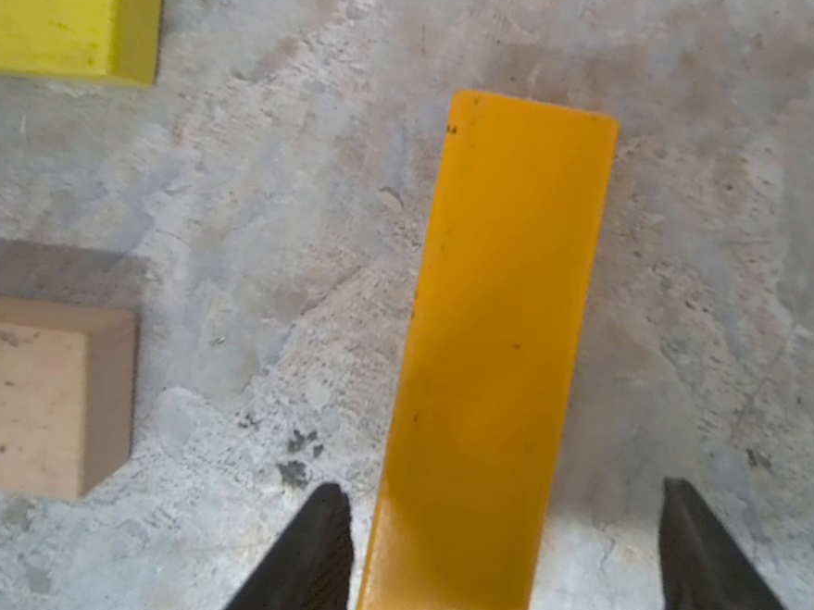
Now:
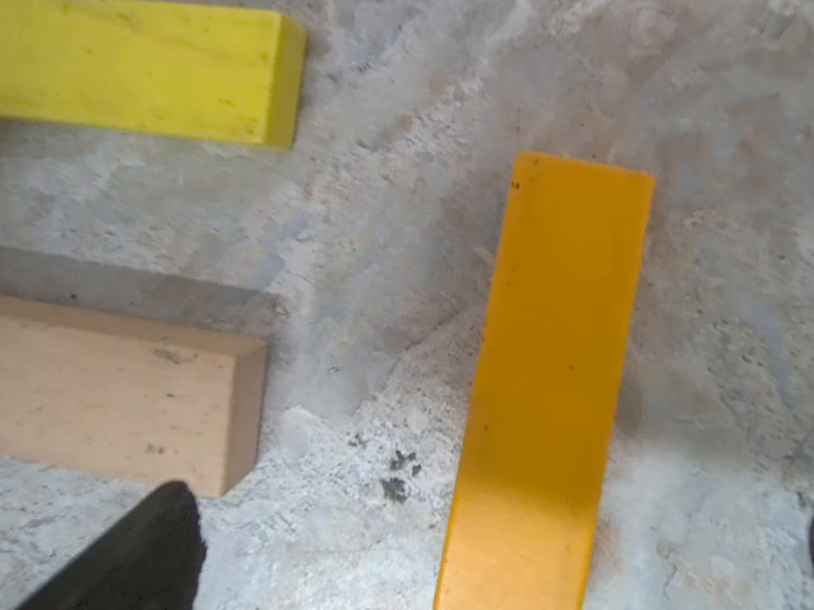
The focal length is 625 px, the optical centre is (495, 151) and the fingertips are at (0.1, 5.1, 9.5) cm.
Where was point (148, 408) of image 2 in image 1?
out of view
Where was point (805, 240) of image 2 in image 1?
[754, 166]
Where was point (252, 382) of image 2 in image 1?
[114, 362]
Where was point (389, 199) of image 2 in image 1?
[274, 139]
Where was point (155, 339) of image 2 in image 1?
out of view
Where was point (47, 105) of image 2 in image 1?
out of view
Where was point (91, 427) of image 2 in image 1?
out of view
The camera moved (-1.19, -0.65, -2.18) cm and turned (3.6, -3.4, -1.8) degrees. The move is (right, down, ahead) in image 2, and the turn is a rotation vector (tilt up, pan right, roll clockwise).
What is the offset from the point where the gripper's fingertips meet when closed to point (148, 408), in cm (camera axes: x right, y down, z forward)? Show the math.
Match in image 1: out of view, so can't triangulate
Estimated depth ≈ 14.1 cm
Right of the camera ≈ -7.8 cm
Down from the camera ≈ 5.4 cm
From the fingertips = (right, down, depth) - fingertips = (-7.8, 5.4, 14.1) - (0.1, 5.1, 9.5) = (-7.9, 0.3, 4.6) cm
Between the fingers? no
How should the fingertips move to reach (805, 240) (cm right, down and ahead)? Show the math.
Match in image 1: (754, 166)
Lens distortion: small, but non-square pixels can throw off triangulation
Estimated depth ≈ 13.7 cm
Right of the camera ≈ 6.8 cm
Down from the camera ≈ 1.8 cm
From the fingertips = (right, down, depth) - fingertips = (6.8, 1.8, 13.7) - (0.1, 5.1, 9.5) = (6.7, -3.3, 4.2) cm
Between the fingers? no
